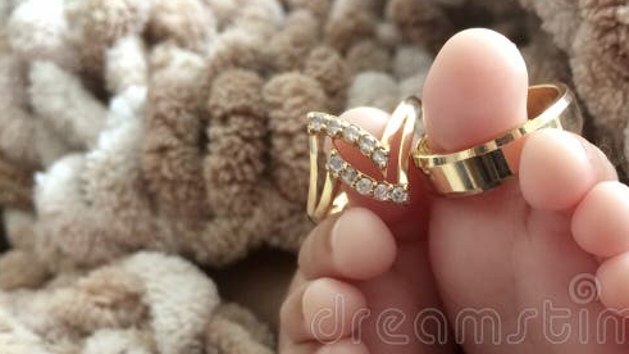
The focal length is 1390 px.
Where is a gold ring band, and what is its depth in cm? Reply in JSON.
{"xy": [491, 153], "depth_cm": 16.4}
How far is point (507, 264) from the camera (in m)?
0.172
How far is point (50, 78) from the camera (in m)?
0.217
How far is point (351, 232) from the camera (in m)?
0.172
